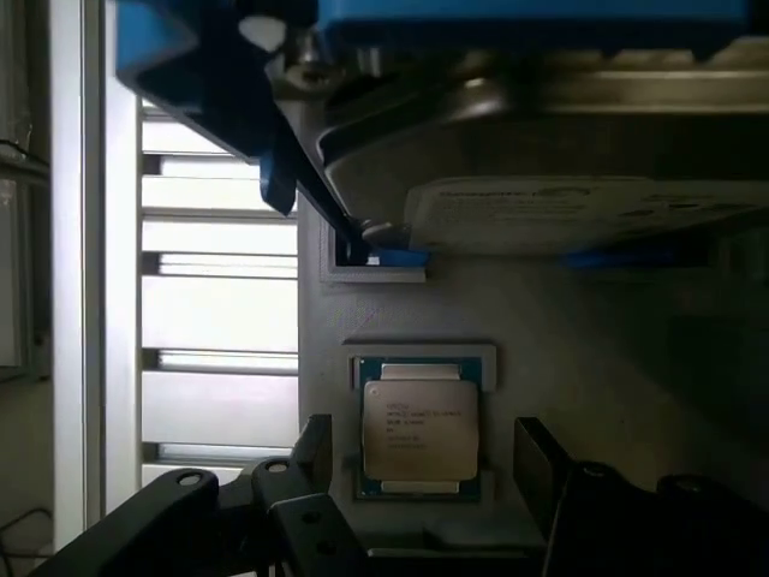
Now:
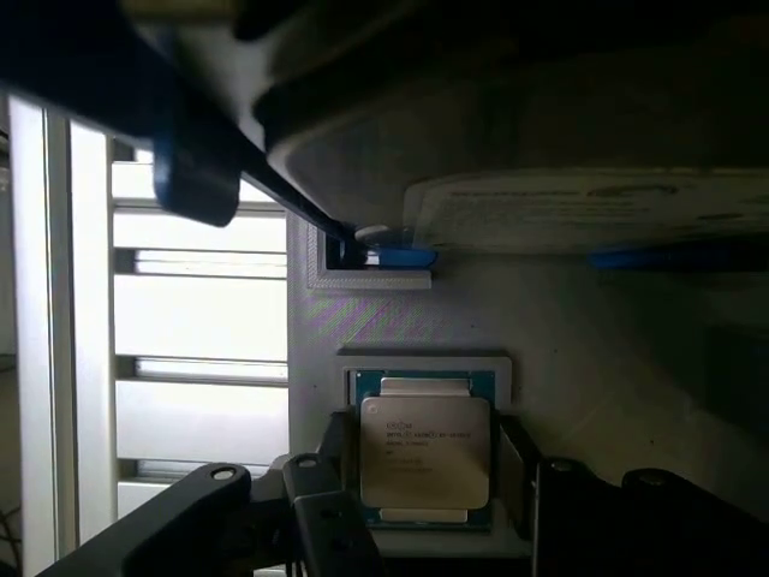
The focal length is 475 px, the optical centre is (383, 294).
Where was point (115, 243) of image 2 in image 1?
[143, 247]
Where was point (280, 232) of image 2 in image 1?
[292, 237]
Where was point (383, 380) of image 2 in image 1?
[384, 366]
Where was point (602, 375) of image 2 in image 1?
[577, 361]
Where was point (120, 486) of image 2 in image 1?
[144, 467]
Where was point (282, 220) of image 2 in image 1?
[294, 227]
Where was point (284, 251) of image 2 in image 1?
[294, 254]
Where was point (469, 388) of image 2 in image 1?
[459, 373]
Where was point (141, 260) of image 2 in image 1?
[164, 263]
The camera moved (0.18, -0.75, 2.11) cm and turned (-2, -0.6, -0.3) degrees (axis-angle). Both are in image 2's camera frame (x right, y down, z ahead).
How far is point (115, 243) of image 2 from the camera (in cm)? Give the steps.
In image 1: (143, 247)
Lens distortion: small
Without the rotation = (143, 247) rotated by (2, 0.6, 0.3) degrees = (149, 229)
Disparity in x = 149 − 115 = 34 px
Pixels from centre = 149 − 383 = -234 px
Depth = (focal length × move right − pixels from centre × move ahead) ÷ disparity = (475 × 0.18 − (-234) × 2.11) ÷ 34 = (85.5 − (-493.74)) ÷ 34 = 579.24 ÷ 34 = 17.0 cm
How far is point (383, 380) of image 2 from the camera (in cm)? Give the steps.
In image 1: (384, 366)
Lens distortion: small
Without the rotation = (384, 366) rotated by (2, 0.6, 0.3) degrees = (389, 349)
Disparity in y = 349 − 380 = -31 px
Pixels from centre = 349 − 294 = 55 px
Depth = (focal length × move down − pixels from centre × move ahead) ÷ disparity = (475 × (-0.75) − 55 × 2.11) ÷ (-31) = (-356.25 − 116.05) ÷ (-31) = -472.3 ÷ (-31) = 15.2 cm
